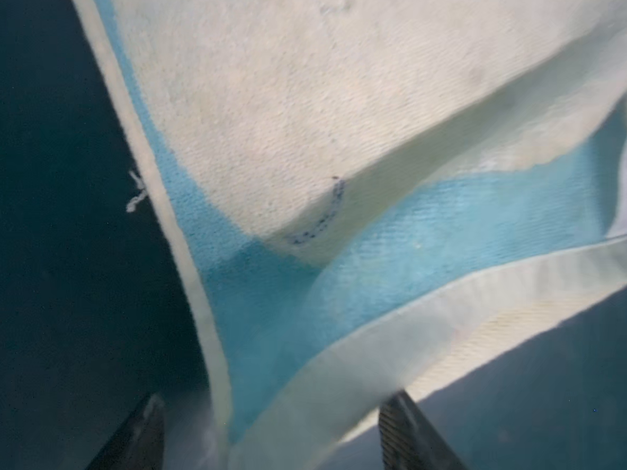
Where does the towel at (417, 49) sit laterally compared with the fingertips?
Should be 5.4 centimeters to the right.
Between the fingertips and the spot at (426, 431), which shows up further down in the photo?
In the photo, the spot at (426, 431) appears further down.
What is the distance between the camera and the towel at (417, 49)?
Approximately 12.8 centimeters.
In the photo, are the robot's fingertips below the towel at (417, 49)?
Yes.
